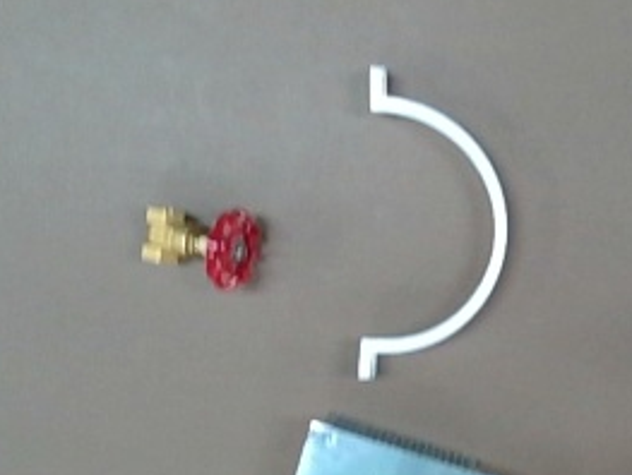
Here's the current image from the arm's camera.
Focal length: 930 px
Prompt: Looking at this photo, what's the depth of point [162, 411] in cm?
Response: 65.9 cm

Prompt: Say how far point [296, 447] is from point [484, 13]. [cm]
Response: 31.4 cm

Prompt: Range to point [412, 49] in cm?
Response: 61.9 cm

Prompt: Say the depth of point [263, 250]. [cm]
Response: 64.2 cm

Prompt: Guess how far point [296, 447] is from the lens. [cm]
Response: 64.4 cm

Prompt: please estimate depth for point [484, 13]
[cm]
Response: 61.0 cm

